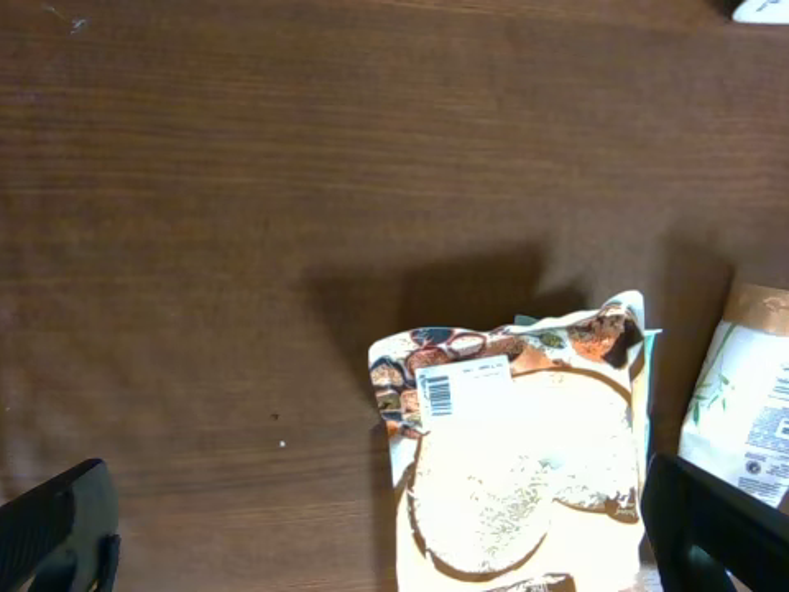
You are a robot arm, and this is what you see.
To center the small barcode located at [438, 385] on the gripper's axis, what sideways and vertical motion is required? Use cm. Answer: The alignment correction needed for the small barcode located at [438, 385] in the gripper's own frame is 2.9cm to the right and 9.2cm down.
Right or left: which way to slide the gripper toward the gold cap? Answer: The gold cap lies to the gripper's right.
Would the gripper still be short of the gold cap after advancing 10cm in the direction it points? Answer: Yes.
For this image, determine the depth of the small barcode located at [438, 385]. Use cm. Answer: The small barcode located at [438, 385] appears at a camera distance of 27.9cm.
